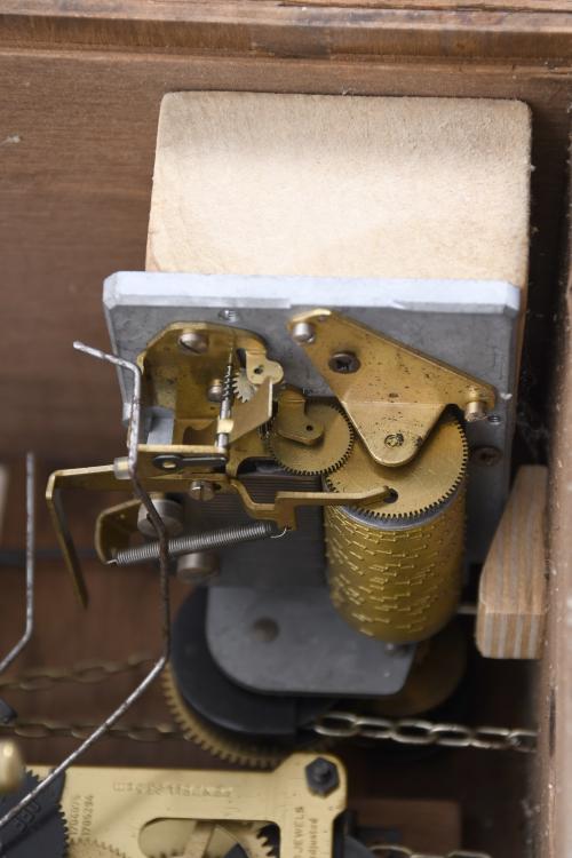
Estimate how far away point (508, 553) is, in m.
0.413
